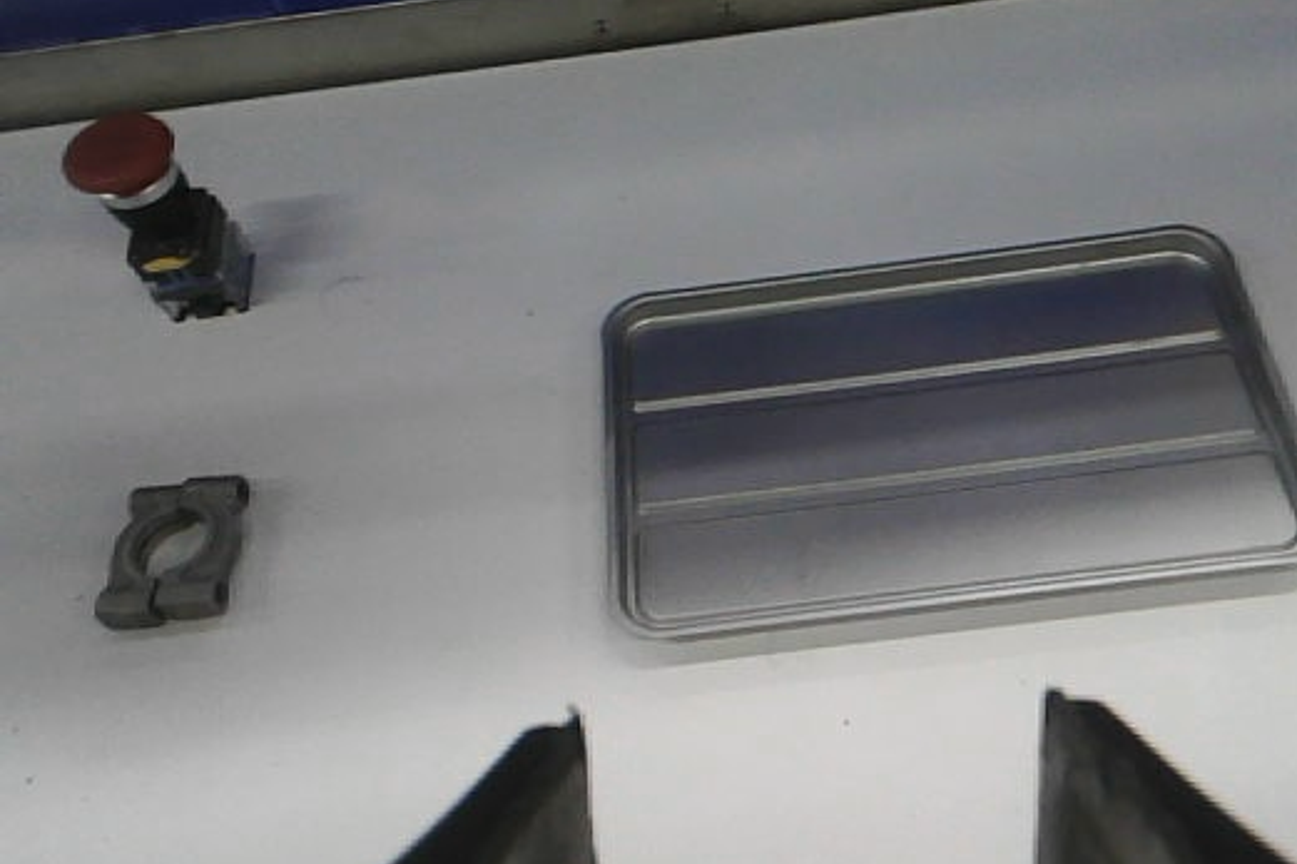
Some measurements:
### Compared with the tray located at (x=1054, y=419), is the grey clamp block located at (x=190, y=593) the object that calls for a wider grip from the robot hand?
no

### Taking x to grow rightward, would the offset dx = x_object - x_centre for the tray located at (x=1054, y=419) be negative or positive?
positive

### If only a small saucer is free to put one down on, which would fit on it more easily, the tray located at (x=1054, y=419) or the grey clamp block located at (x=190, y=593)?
the grey clamp block

